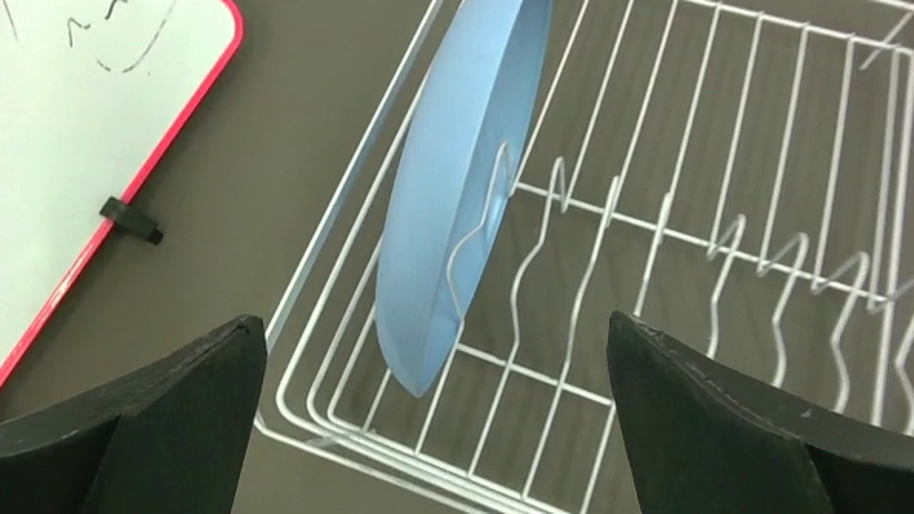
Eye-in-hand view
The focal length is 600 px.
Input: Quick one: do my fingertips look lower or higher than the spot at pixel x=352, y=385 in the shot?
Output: higher
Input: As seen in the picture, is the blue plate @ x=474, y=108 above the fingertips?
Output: yes
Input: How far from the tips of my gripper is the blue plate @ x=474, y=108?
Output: 7.7 cm
